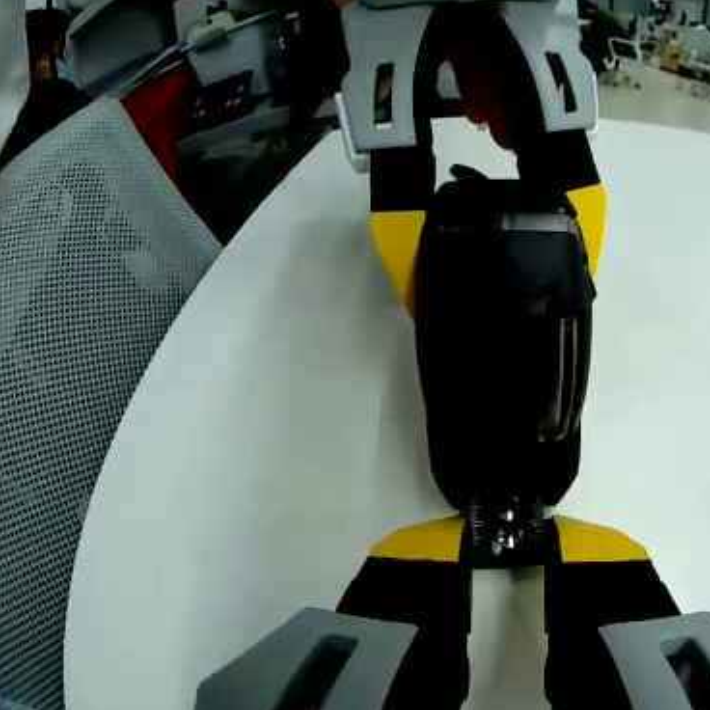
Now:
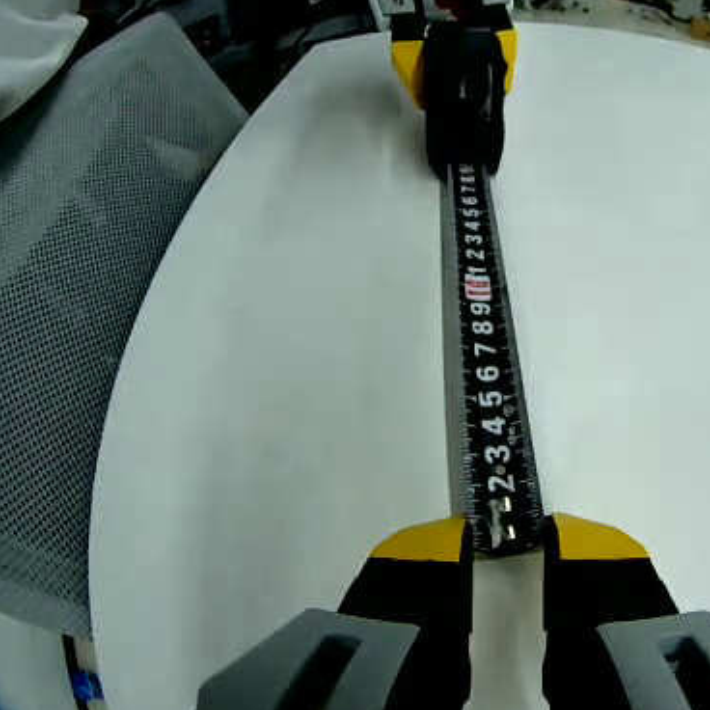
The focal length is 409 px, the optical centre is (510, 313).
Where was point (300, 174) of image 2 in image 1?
[247, 415]
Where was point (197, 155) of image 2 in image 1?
[147, 312]
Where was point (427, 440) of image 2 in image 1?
out of view
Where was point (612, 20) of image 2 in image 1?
[663, 98]
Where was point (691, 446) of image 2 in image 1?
out of view
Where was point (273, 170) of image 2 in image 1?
[217, 388]
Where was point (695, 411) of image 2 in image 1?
out of view
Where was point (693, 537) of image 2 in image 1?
out of view
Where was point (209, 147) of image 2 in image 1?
[164, 299]
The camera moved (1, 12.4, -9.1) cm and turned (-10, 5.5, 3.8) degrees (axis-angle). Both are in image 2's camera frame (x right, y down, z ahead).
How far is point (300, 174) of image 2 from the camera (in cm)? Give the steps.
Match in image 1: (247, 415)
Lens distortion: too large to triangulate
Estimated depth ≈ 24.2 cm
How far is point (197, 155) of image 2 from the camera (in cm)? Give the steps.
Match in image 1: (147, 312)
Lens distortion: too large to triangulate
Estimated depth ≈ 26.2 cm
